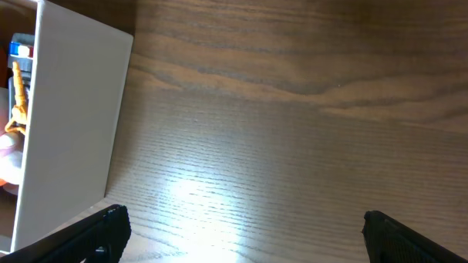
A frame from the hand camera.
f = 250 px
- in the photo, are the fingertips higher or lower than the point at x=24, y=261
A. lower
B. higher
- B.
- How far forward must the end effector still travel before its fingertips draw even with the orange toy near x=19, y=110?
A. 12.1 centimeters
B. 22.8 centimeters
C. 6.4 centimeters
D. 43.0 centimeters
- A.
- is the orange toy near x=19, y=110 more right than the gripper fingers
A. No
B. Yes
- A.
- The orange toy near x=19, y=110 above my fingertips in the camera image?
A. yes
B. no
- A.
